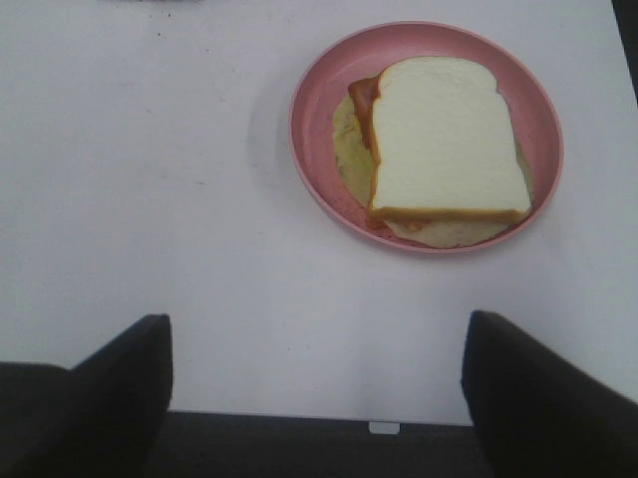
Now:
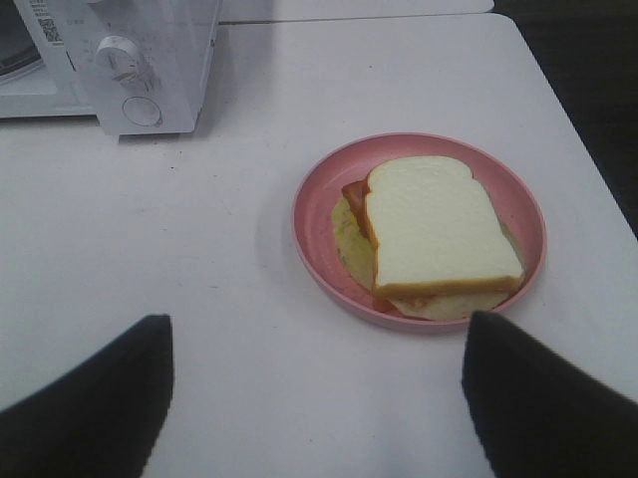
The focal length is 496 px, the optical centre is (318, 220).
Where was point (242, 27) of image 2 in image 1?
out of view
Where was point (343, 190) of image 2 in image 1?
[350, 88]
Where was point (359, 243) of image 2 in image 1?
[359, 153]
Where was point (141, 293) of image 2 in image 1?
[122, 181]
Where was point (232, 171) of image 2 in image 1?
[227, 47]
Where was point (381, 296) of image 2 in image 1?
[375, 217]
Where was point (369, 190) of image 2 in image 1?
[379, 95]
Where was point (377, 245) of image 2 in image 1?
[379, 161]
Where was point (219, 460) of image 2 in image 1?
[198, 360]
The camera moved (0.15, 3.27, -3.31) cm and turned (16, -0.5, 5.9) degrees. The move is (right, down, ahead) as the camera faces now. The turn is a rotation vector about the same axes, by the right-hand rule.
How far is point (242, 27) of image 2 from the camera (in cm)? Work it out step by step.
Same point in image 1: out of view, so can't triangulate
Estimated depth ≈ 68.5 cm
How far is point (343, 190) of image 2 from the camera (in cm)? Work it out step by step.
Same point in image 1: (350, 88)
Lens distortion: small
Corrected for the turn = (350, 88) rotated by (-16, 0.5, -5.9) degrees = (347, 227)
Shift in y = 227 − 190 = 37 px
Pixels from centre = 227 − 220 = 7 px
Depth = (focal length × move down − pixels from centre × move ahead) / shift = (496 × 3.27 − 7 × (-3.31)) / 37 = (1621.92 − (-23.17)) / 37 = 1645.09 / 37 = 44.5 cm
